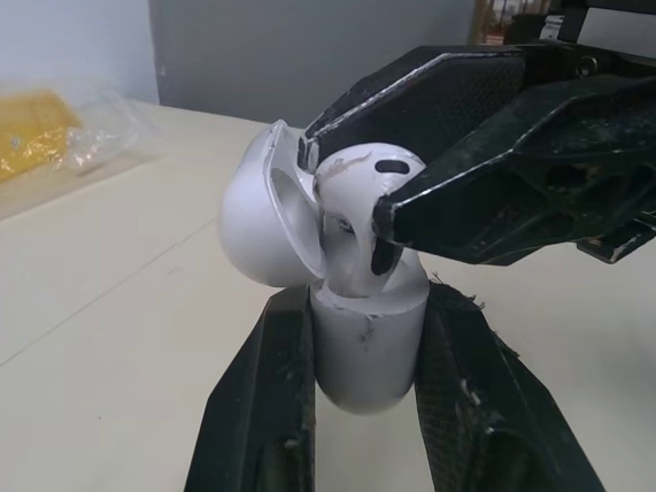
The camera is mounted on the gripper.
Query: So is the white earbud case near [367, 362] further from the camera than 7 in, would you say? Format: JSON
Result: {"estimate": false}
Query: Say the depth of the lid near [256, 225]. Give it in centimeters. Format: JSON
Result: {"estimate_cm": 7.1}
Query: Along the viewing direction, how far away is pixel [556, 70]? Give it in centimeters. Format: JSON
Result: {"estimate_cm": 9.6}
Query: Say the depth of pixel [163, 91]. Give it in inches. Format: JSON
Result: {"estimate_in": 33.1}
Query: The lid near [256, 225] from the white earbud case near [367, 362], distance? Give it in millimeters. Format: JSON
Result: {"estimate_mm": 29}
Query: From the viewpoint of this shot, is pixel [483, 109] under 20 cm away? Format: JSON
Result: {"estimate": true}
